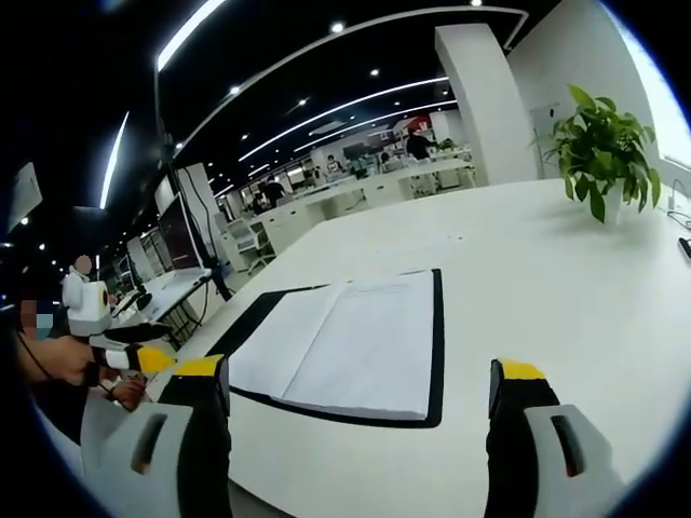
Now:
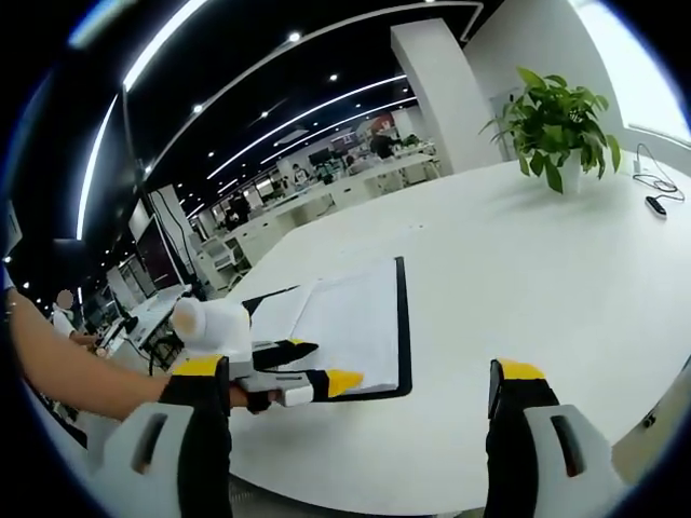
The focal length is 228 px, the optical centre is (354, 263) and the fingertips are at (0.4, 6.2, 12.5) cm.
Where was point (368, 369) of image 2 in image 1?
[396, 392]
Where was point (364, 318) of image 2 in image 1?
[396, 334]
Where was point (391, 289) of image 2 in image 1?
[427, 304]
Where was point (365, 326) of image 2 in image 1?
[397, 342]
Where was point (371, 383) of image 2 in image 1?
[398, 409]
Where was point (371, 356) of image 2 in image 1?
[401, 378]
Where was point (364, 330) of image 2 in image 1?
[395, 347]
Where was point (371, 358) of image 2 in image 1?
[401, 381]
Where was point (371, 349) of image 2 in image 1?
[402, 369]
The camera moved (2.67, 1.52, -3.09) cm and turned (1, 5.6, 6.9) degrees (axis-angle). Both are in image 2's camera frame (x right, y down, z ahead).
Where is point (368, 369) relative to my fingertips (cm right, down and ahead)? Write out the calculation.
Match in image 1: (396, 392)
Lens distortion: too large to triangulate
Depth by eye ≈ 25.1 cm
Right of the camera ≈ 1.7 cm
Down from the camera ≈ 12.6 cm
From the fingertips = (right, down, depth) - fingertips = (1.7, 12.6, 25.1) - (0.4, 6.2, 12.5) = (1.3, 6.4, 12.6) cm
Between the fingers? no
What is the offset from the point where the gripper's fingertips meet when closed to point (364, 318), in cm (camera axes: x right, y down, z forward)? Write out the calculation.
Match in image 1: (396, 334)
Lens distortion: too large to triangulate
Depth by eye ≈ 34.2 cm
Right of the camera ≈ 1.5 cm
Down from the camera ≈ 8.5 cm
From the fingertips = (right, down, depth) - fingertips = (1.5, 8.5, 34.2) - (0.4, 6.2, 12.5) = (1.1, 2.3, 21.7) cm
Between the fingers? no
